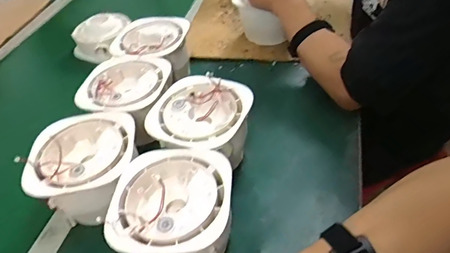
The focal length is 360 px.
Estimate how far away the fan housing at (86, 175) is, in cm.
51.7
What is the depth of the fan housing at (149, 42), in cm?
73.4
